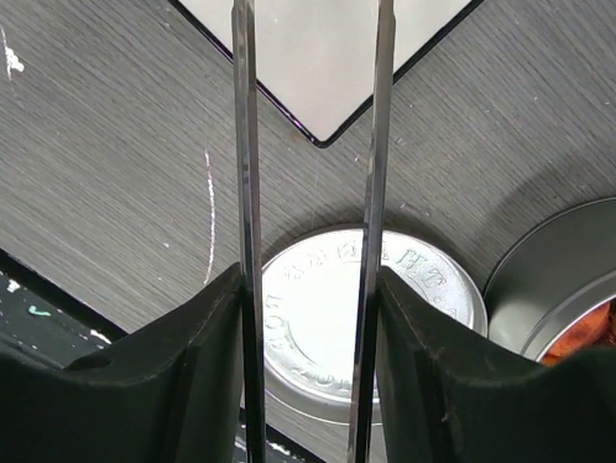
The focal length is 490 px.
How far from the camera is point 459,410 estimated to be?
0.055m

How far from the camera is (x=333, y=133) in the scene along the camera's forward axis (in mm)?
203

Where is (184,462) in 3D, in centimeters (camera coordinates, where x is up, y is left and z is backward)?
(-3.5, 1.9, -7.5)

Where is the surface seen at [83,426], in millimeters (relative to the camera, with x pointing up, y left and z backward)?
(-20, 23, -50)

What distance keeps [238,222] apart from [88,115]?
0.089 metres

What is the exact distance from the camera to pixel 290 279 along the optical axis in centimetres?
26.8

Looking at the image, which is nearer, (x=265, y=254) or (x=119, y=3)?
(x=119, y=3)

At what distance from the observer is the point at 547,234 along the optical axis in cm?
24.1

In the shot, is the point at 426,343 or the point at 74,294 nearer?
the point at 426,343

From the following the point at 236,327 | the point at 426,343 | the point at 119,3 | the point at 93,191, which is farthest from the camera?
the point at 93,191

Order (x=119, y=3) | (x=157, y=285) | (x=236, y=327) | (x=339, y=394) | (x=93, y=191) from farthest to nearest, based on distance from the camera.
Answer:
(x=339, y=394) → (x=157, y=285) → (x=93, y=191) → (x=119, y=3) → (x=236, y=327)

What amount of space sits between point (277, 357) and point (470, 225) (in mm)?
138

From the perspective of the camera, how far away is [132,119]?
233 mm

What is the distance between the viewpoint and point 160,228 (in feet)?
0.856

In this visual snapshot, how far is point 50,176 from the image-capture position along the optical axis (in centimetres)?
25.0

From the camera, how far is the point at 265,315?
0.922 ft

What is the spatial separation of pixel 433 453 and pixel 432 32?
6.60 inches

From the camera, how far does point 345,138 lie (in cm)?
23.1

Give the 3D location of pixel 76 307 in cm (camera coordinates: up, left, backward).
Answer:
(-4.5, 13.8, -29.2)

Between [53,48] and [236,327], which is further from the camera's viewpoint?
[53,48]

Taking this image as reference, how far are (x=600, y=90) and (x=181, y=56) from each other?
19.0 cm

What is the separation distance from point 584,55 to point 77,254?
0.273 m

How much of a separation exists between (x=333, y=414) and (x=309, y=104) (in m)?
0.200
